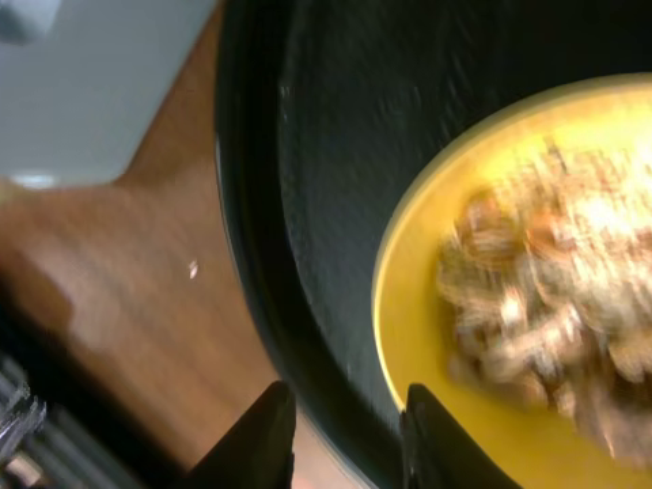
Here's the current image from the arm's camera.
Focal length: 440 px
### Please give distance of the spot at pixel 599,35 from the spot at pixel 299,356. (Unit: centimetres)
Around 15.6 centimetres.

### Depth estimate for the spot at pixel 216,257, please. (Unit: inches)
Around 8.0 inches.

